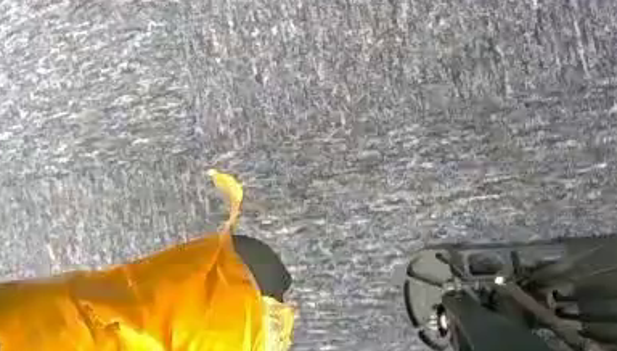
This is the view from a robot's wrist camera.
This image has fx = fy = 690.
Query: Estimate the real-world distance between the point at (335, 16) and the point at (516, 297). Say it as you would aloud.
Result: Twenty-nine centimetres
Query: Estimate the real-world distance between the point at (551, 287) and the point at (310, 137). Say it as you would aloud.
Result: Twenty-five centimetres
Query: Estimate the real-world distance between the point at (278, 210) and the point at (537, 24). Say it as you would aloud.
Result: Thirty-one centimetres
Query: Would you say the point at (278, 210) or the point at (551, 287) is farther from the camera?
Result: The point at (278, 210)
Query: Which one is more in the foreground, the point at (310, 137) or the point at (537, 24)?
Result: The point at (537, 24)
